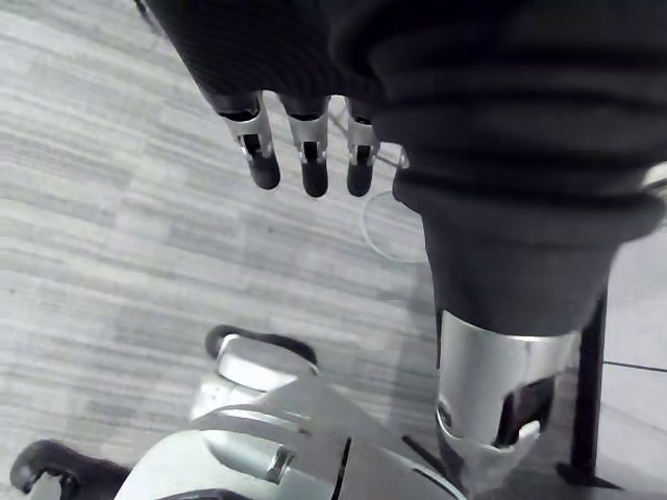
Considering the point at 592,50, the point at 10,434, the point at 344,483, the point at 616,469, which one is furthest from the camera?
the point at 616,469

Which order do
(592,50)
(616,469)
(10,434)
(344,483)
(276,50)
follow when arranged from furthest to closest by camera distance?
(616,469) → (10,434) → (344,483) → (276,50) → (592,50)

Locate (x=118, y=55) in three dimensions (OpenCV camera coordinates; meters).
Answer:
(-0.396, -0.359, 0.555)

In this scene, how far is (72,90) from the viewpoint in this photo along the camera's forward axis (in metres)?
0.528

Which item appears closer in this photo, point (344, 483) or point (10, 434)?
point (344, 483)

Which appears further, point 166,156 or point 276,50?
point 166,156

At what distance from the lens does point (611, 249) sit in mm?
64

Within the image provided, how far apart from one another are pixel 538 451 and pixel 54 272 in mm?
959

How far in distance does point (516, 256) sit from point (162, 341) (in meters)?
0.595

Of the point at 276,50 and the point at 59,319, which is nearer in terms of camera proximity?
the point at 276,50

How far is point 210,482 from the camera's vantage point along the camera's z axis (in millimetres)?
144

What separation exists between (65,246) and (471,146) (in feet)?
2.121

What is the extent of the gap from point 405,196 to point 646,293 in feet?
2.874

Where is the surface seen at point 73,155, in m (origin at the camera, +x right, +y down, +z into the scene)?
(-0.444, -0.171, 0.520)

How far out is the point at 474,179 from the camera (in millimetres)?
63

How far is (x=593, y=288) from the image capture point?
0.228 feet

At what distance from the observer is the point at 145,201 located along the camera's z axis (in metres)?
0.544

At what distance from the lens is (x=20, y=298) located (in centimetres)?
48.3

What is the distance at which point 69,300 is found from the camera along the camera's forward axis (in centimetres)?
50.2

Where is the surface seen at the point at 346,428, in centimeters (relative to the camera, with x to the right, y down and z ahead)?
(0.2, 11.9, 22.3)

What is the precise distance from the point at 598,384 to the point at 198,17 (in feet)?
2.998

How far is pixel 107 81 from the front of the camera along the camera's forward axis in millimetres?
545

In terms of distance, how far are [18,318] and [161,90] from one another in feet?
1.438
